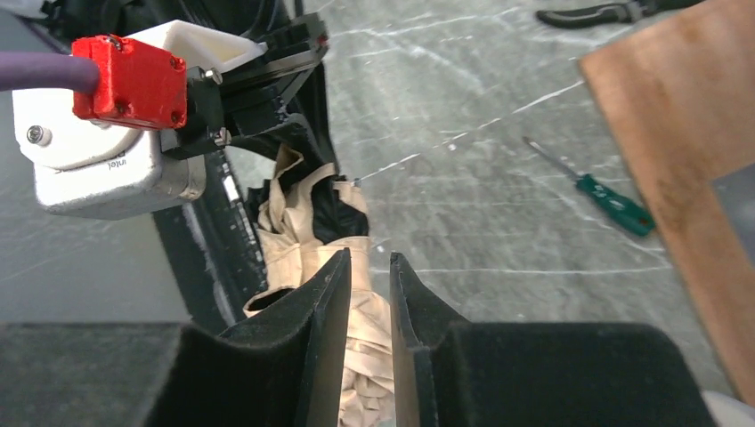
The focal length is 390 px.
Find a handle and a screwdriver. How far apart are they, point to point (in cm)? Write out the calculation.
Handle: at (580, 18), depth ≈ 41.6 cm
Screwdriver: at (625, 213), depth ≈ 39.0 cm
Offset across the image ≈ 21.4 cm
Depth offset = 41.6 − 39.0 = 2.6 cm
Straight-line distance = √(offset across the image² + depth offset²) = √(21.4² + 2.6²) = 21.6 cm
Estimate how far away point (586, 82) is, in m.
0.417
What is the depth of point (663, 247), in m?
0.402
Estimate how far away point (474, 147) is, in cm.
43.8
